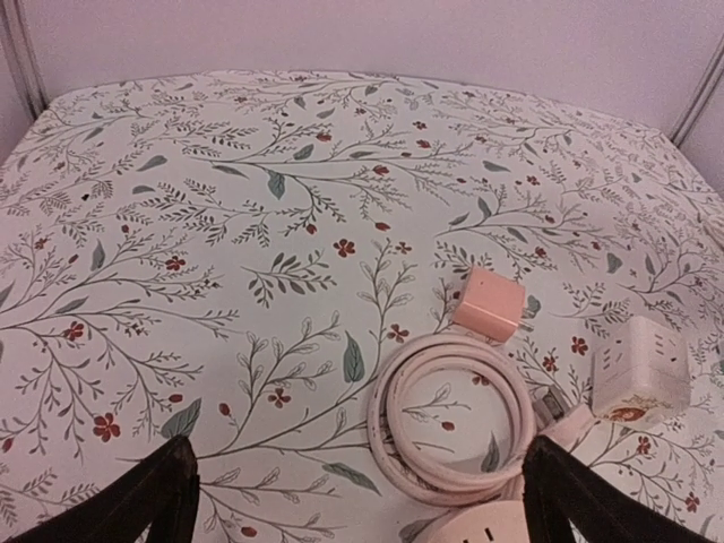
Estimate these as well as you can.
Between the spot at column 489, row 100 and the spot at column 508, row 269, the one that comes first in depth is the spot at column 508, row 269.
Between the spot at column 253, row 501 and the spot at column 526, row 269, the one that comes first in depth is the spot at column 253, row 501.
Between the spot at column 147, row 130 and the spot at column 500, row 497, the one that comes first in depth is the spot at column 500, row 497.
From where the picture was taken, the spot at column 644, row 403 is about 19.0 cm away.
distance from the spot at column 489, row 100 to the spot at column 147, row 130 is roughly 45.2 cm
